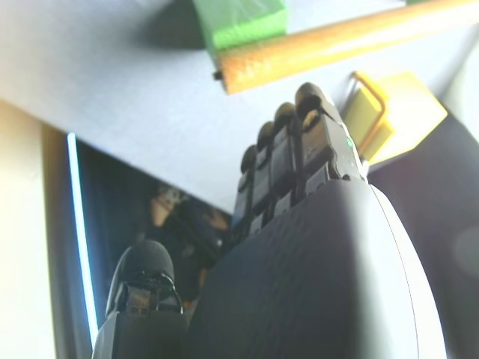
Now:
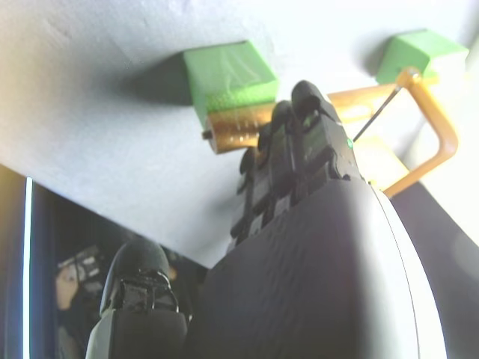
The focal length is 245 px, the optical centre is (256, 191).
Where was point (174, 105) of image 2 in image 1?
[187, 50]
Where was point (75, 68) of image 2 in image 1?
[90, 19]
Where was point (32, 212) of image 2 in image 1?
[77, 168]
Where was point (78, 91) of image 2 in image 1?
[95, 43]
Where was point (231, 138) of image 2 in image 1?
[241, 78]
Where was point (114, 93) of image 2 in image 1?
[128, 41]
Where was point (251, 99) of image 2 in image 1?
[260, 34]
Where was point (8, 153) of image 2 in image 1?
[46, 110]
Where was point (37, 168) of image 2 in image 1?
[72, 123]
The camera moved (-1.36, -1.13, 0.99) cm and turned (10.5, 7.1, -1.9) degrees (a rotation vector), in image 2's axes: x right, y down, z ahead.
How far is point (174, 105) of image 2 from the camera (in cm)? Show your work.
Match in image 1: (187, 50)
Lens distortion: small
Corrected for the turn = (187, 50) rotated by (-10.5, -7.1, 1.9) degrees = (164, 98)
Parallax in x = 164 - 174 = -10 px
Pixels from centre = 164 - 256 = -92 px
Depth = (focal length * move right - pixels from centre * move ahead) / parallax = (245 * (-1.36) - (-92) * 0.99) / (-10) = (-333.2 - (-91.08)) / (-10) = -242.12 / (-10) = 24.2 cm
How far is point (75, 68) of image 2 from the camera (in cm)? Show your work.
Match in image 1: (90, 19)
Lens distortion: small
Corrected for the turn = (90, 19) rotated by (-10.5, -7.1, 1.9) degrees = (69, 62)
Parallax in x = 69 - 75 = -6 px, too small to triangulate
Depth ≈ 18.2 cm
